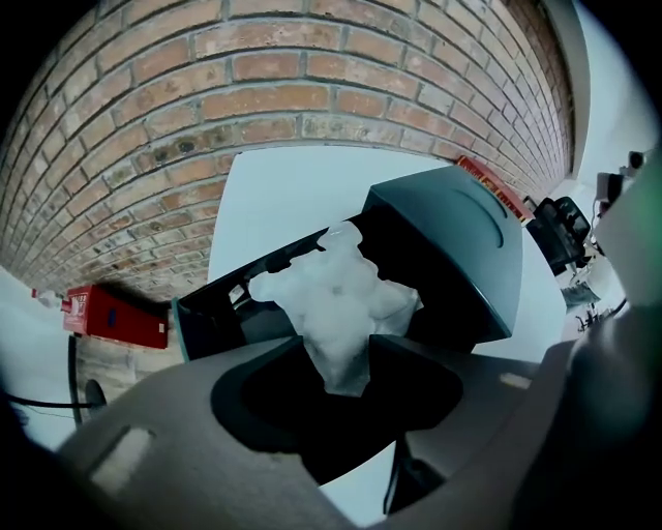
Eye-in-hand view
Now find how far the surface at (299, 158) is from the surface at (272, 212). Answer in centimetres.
15.3
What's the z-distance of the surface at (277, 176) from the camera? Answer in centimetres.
21.9
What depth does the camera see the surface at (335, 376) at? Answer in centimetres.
8.8
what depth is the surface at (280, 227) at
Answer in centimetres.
17.0
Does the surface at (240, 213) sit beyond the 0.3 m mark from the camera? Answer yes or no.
No
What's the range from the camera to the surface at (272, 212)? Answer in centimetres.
17.9
